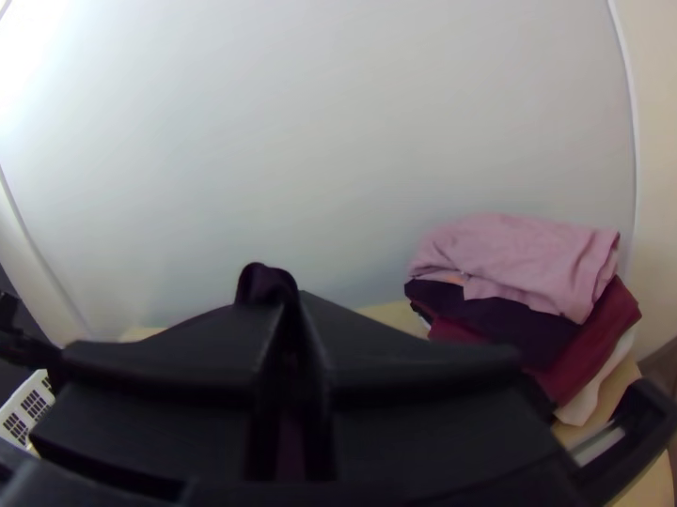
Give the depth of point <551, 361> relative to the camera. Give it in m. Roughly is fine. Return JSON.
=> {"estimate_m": 0.28}
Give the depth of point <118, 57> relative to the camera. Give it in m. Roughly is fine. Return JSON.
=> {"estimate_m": 0.50}
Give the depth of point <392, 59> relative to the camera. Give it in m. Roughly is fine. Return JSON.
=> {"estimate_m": 0.48}
